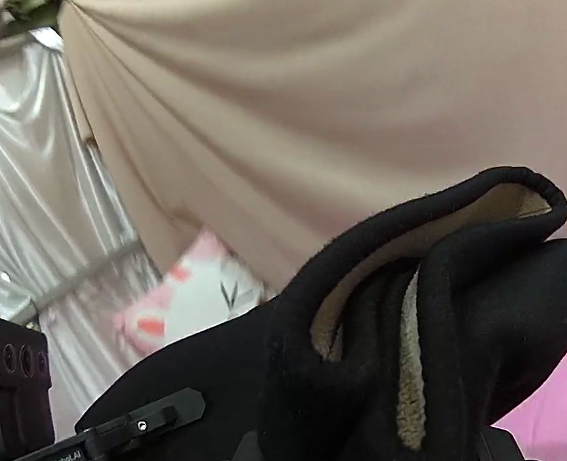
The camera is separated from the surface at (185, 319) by 0.95 metres.
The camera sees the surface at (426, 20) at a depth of 0.45 metres.
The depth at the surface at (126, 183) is 1.05 metres.
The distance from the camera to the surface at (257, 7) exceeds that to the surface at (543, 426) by 0.25 metres.
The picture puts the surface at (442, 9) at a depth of 0.44 metres.
